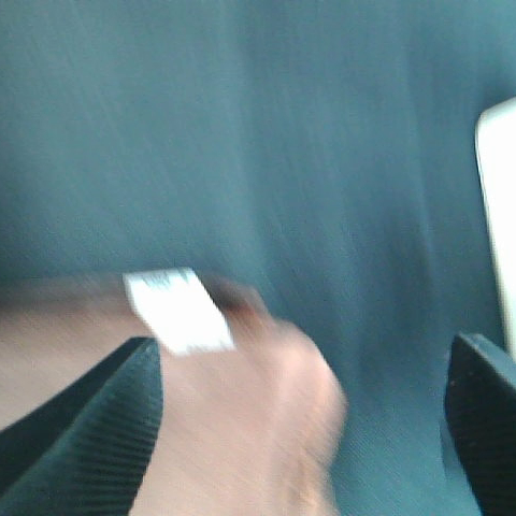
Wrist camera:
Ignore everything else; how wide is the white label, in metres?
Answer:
Just about 0.033 m.
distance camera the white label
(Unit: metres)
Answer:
Looks like 0.247 m.
